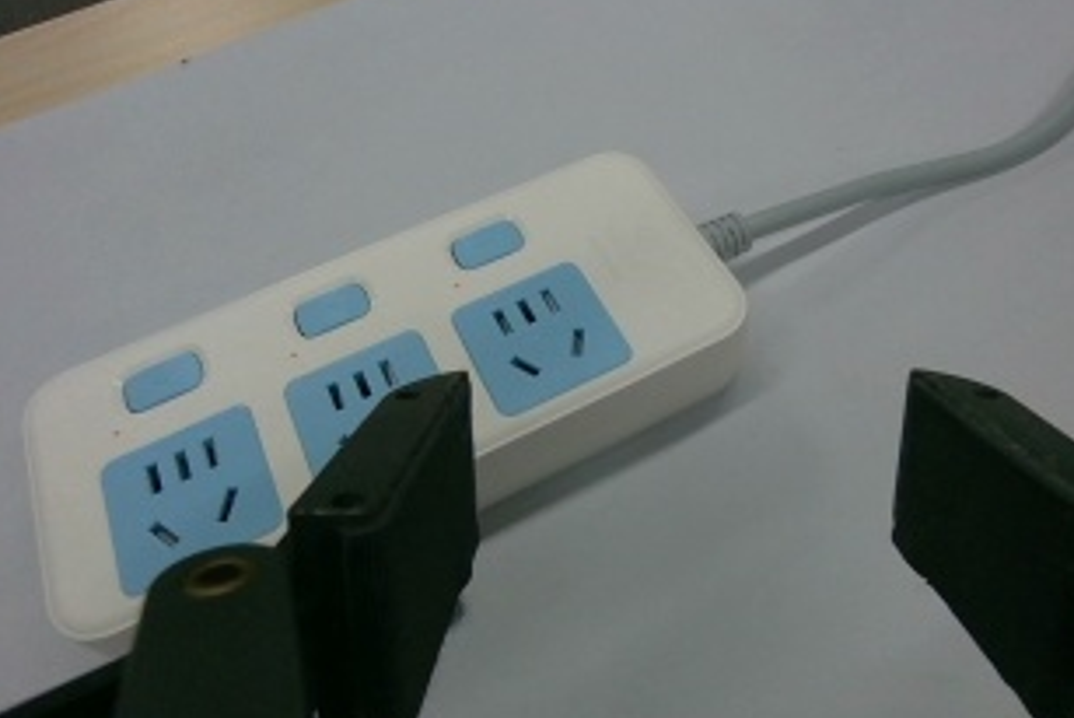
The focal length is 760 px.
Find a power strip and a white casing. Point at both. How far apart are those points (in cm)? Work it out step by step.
Power strip: pixel (561, 292), depth ≈ 18.8 cm
White casing: pixel (596, 215), depth ≈ 20.1 cm
Offset across the image ≈ 2.3 cm
Depth offset = 20.1 - 18.8 = 1.3 cm
Distance = √(offset across the image² + depth offset²) = √(2.3² + 1.3²) = 2.6 cm
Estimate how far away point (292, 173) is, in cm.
25.4
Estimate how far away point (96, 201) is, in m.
0.250
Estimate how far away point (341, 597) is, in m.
0.070
